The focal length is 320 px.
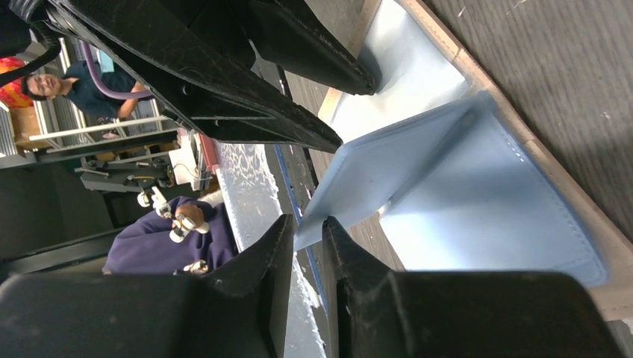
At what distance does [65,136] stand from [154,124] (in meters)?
0.876

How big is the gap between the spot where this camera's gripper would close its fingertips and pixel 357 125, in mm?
76

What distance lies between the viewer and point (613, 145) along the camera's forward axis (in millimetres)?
90

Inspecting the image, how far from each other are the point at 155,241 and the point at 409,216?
45.03 inches

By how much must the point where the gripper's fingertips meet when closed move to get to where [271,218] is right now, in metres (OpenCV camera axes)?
(-0.052, 0.030, 0.285)

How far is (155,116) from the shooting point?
12.063 ft

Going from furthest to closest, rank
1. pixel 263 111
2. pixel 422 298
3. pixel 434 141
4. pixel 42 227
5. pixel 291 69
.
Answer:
pixel 42 227 > pixel 291 69 > pixel 263 111 > pixel 434 141 > pixel 422 298

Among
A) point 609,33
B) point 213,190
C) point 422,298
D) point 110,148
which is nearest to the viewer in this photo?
point 422,298

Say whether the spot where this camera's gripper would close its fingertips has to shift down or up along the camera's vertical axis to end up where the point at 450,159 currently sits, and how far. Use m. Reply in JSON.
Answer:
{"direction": "up", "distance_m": 0.028}

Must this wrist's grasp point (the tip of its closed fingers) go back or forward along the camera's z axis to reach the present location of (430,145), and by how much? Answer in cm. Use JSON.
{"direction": "back", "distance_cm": 2.2}

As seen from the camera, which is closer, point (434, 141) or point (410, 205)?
point (434, 141)

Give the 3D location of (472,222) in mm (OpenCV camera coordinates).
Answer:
(65, 16, 132)

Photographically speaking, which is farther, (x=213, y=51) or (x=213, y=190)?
(x=213, y=190)

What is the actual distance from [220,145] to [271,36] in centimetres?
50.9

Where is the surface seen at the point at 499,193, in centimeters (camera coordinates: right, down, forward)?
(6.8, 0.4, 11.8)

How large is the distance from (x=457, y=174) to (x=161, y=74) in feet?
0.433

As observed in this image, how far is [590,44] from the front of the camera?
0.292ft

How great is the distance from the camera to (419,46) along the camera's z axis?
142 millimetres

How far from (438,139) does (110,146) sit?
420.8 centimetres

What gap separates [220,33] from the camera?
0.548 feet

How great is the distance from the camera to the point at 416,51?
143mm

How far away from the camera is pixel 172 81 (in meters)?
0.145

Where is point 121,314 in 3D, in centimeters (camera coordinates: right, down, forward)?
(-1.9, 1.3, 3.2)

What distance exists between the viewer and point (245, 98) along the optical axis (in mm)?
135

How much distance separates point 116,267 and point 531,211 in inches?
50.40

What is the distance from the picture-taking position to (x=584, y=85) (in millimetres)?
93

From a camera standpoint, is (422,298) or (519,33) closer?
(422,298)
